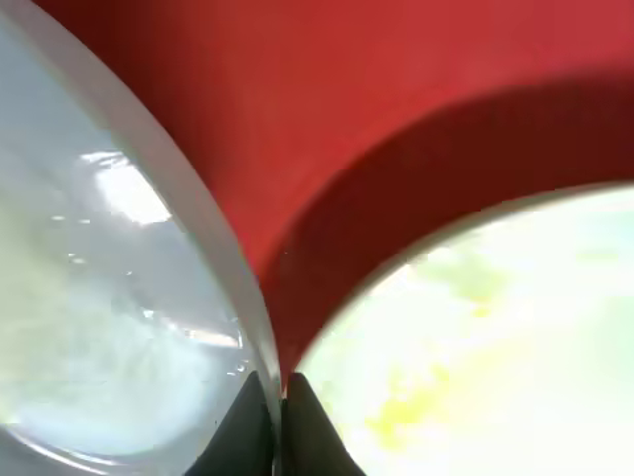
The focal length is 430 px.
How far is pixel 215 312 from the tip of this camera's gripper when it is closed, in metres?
0.03

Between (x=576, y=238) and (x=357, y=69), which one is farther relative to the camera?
(x=576, y=238)

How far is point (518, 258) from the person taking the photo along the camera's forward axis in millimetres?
131

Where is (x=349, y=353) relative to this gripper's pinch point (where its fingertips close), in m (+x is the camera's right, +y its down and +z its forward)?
(0.020, 0.004, 0.052)

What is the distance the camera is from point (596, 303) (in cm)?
14.1

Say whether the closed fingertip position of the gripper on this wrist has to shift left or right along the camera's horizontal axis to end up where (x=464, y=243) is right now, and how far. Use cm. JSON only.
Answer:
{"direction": "right", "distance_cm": 5.1}

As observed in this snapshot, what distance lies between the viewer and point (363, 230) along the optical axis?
126mm

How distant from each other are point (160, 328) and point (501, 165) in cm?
10.2

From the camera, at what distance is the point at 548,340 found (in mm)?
148

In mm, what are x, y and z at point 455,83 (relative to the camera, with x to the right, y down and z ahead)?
(33, -37, 107)

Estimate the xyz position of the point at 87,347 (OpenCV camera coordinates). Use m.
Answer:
(-0.070, 0.033, 0.124)

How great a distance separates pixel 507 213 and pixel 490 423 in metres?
0.09

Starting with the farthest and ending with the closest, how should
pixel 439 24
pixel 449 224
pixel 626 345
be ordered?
pixel 626 345 → pixel 449 224 → pixel 439 24

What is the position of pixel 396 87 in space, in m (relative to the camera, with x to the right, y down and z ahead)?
(0.019, -0.037, 0.108)

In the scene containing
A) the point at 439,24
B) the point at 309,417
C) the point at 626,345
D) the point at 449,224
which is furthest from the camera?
the point at 626,345

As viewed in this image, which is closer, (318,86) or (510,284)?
(318,86)

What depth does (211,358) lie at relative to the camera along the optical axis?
0.12 metres

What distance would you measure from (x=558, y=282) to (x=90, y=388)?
150 mm

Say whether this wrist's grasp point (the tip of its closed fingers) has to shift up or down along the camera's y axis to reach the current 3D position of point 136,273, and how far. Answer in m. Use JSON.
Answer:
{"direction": "up", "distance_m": 0.025}

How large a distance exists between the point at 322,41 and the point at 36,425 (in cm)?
15.6

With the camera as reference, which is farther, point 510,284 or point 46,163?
point 510,284

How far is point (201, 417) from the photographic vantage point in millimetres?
126

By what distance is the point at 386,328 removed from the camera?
142mm

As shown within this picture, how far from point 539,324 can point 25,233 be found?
15.8 cm

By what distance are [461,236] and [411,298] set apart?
25 mm

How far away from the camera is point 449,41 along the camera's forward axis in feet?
0.34

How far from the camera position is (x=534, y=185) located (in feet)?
0.39
